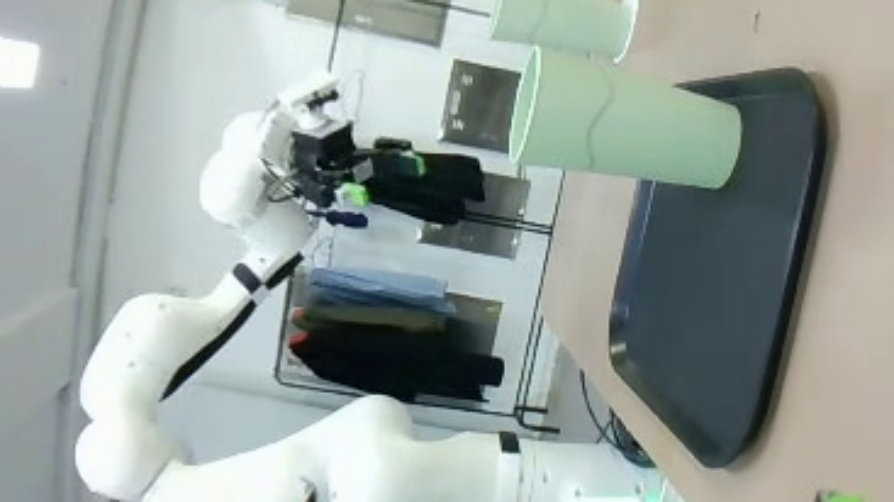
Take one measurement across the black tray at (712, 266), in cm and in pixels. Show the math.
Physical size ≈ 26.4 cm
Edge pixels: (672, 429), (758, 74)
Size in pixels = √((758 - 672)² + (429 - 74)²) = 365 px
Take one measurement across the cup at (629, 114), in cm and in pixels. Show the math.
Physical size ≈ 7.3 cm
Edge pixels: (618, 174), (637, 73)
Size in pixels = √((637 - 618)² + (174 - 73)²) = 103 px
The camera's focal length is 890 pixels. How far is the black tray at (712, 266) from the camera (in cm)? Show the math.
Distance from the camera = focal length · physical size / size in pixels = 890 · 26.4 / 365 = 64.4 cm
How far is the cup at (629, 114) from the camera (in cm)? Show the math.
Distance from the camera = focal length · physical size / size in pixels = 890 · 7.3 / 103 = 63.1 cm
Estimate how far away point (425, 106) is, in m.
4.299
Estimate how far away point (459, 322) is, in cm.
428.9
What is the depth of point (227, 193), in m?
1.104
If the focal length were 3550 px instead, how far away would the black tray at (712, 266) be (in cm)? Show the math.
Distance from the camera = focal length · physical size / size in pixels = 3550 · 26.4 / 365 = 256.8 cm
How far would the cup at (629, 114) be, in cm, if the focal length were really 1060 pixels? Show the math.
Distance from the camera = focal length · physical size / size in pixels = 1060 · 7.3 / 103 = 75.1 cm
